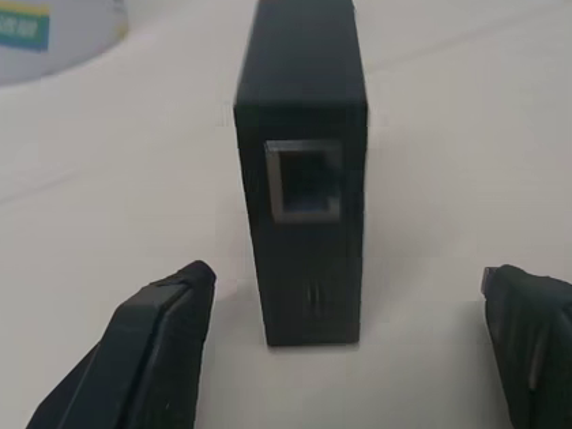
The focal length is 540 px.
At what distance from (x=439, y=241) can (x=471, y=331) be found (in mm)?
26

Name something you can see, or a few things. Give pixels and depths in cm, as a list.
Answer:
- small black box (303, 168): 8.1 cm

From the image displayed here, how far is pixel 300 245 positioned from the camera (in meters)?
0.087

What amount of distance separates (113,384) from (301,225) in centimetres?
3.7

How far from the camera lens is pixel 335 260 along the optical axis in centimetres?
8.9

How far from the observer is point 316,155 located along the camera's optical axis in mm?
80

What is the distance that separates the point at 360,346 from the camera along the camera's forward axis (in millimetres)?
106

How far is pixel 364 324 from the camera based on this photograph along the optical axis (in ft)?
0.360

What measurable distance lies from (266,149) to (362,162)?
1.4cm

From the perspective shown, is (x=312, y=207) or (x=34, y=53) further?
(x=34, y=53)

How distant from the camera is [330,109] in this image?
75 millimetres

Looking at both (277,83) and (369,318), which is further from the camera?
(369,318)

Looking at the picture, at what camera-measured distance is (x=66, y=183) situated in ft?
0.553

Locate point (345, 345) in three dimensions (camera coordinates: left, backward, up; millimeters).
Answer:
(-12, -107, -26)

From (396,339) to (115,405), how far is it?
61mm

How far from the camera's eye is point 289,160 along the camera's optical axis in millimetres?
81

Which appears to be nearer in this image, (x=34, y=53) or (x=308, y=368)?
(x=308, y=368)

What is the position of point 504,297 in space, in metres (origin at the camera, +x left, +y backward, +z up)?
(-0.039, -0.095, -0.015)
